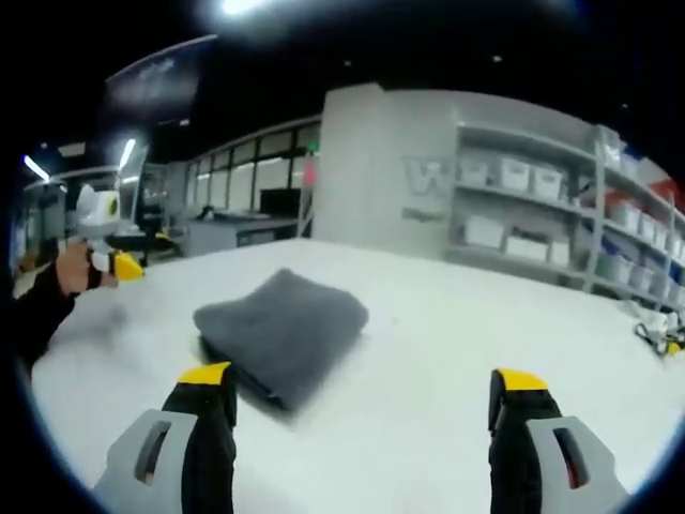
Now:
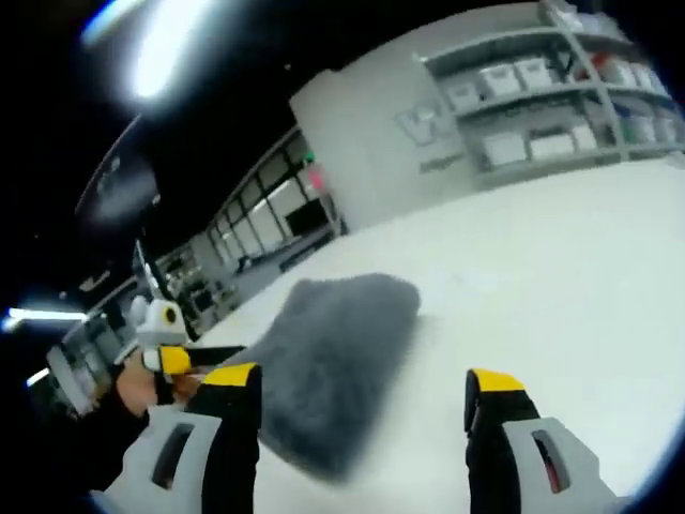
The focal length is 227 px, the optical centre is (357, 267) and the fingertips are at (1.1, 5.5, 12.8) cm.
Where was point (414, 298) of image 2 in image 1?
[364, 319]
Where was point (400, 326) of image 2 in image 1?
[348, 335]
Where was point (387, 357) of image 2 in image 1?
[333, 353]
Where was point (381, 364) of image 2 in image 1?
[328, 357]
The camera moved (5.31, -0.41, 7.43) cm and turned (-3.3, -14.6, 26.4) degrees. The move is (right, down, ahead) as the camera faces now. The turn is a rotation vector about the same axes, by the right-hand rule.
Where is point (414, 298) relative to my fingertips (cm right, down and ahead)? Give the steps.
In image 1: (364, 319)
Lens distortion: small
Corrected for the turn = (364, 319) rotated by (3.3, 14.6, -26.4) degrees = (442, 286)
Disparity in x = 442 − 414 = 28 px
Pixels from centre = 442 − 357 = 85 px
Depth = (focal length × move right − pixels from centre × move ahead) ÷ disparity = (227 × 5.31 − 85 × 7.43) ÷ 28 = (1205.37 − 631.55) ÷ 28 = 573.82 ÷ 28 = 20.5 cm
Right of the camera ≈ 5.4 cm
Down from the camera ≈ 2.9 cm
From the fingertips = (right, down, depth) − fingertips = (5.4, 2.9, 20.5) − (1.1, 5.5, 12.8) = (4.3, -2.6, 7.7) cm
Between the fingers? no
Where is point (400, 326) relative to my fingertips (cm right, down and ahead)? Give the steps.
In image 1: (348, 335)
Lens distortion: small
Corrected for the turn = (348, 335) rotated by (3.3, 14.6, -26.4) degrees = (434, 307)
Disparity in x = 434 − 400 = 34 px
Pixels from centre = 434 − 357 = 77 px
Depth = (focal length × move right − pixels from centre × move ahead) ÷ disparity = (227 × 5.31 − 77 × 7.43) ÷ 34 = (1205.37 − 572.11) ÷ 34 = 633.26 ÷ 34 = 18.6 cm
Right of the camera ≈ 3.7 cm
Down from the camera ≈ 5.0 cm
From the fingertips = (right, down, depth) − fingertips = (3.7, 5.0, 18.6) − (1.1, 5.5, 12.8) = (2.6, -0.5, 5.8) cm
Between the fingers? no
